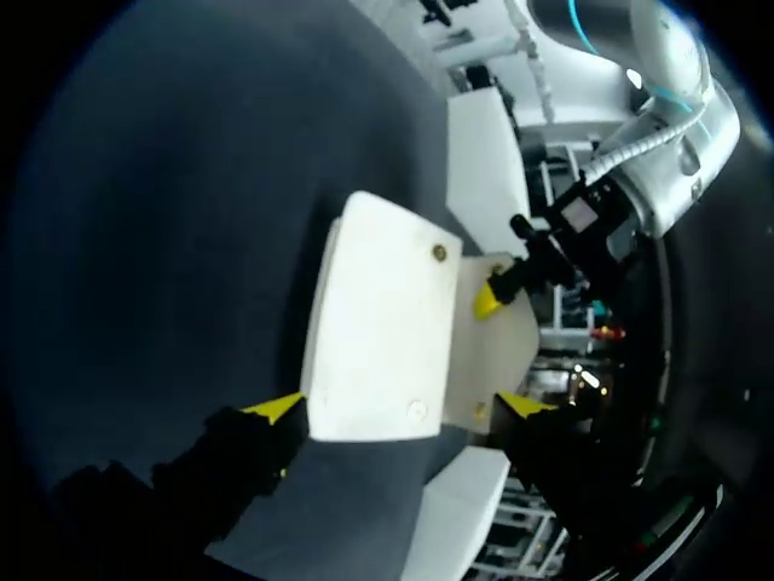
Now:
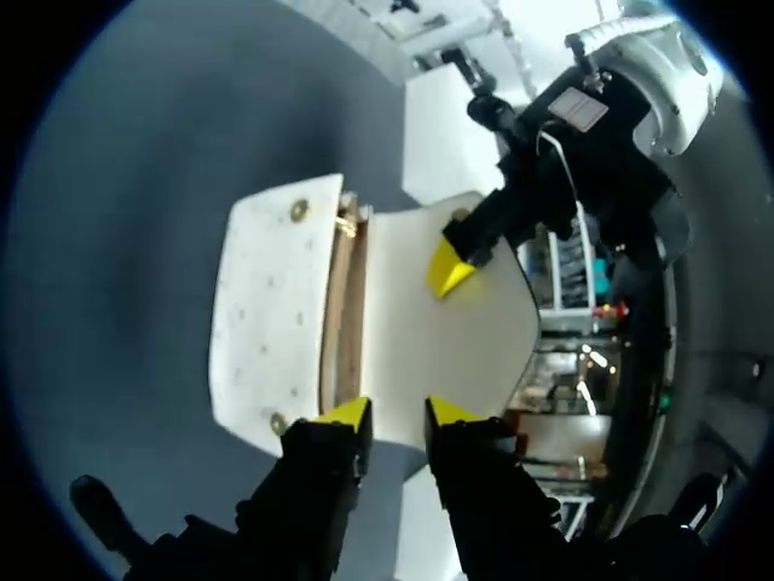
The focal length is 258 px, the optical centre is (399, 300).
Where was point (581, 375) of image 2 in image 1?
[571, 395]
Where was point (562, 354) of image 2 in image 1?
[555, 372]
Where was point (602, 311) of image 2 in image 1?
[600, 333]
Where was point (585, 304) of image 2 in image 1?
[584, 325]
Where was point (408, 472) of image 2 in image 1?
[427, 476]
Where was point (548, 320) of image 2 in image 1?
[546, 338]
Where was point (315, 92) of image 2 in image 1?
[383, 100]
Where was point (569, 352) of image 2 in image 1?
[562, 371]
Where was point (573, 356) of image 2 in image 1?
[565, 375]
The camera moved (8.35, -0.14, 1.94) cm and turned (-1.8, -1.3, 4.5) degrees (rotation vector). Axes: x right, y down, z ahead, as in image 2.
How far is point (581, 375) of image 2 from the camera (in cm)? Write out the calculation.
Match in image 1: (571, 395)
Lens distortion: too large to triangulate
Depth by eye ~ 302.1 cm
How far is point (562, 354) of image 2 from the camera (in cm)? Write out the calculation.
Match in image 1: (555, 372)
Lens distortion: too large to triangulate
Depth by eye ~ 323.2 cm
